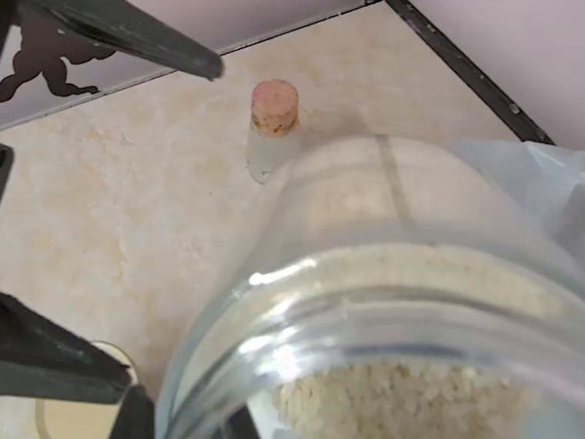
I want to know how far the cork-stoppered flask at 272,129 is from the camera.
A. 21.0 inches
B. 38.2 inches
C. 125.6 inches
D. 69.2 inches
A.
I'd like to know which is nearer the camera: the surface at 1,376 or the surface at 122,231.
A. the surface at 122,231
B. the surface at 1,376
B.
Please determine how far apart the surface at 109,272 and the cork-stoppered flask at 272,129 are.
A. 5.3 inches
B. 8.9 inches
B.
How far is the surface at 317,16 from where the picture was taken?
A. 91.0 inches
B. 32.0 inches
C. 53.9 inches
B.
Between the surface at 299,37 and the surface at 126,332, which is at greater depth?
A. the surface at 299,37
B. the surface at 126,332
A.
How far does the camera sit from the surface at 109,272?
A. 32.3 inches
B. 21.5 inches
B.
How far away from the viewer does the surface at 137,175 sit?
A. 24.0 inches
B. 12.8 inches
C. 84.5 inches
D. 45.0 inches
A.
